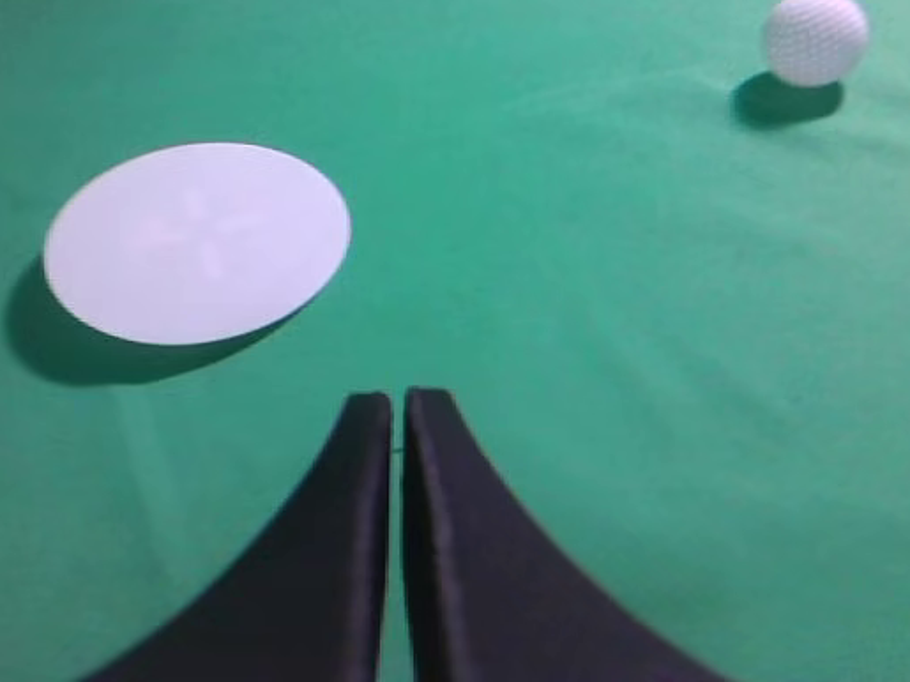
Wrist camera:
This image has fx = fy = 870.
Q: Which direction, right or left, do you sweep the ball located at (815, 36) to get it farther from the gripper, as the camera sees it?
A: right
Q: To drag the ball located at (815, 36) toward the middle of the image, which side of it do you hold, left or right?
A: left
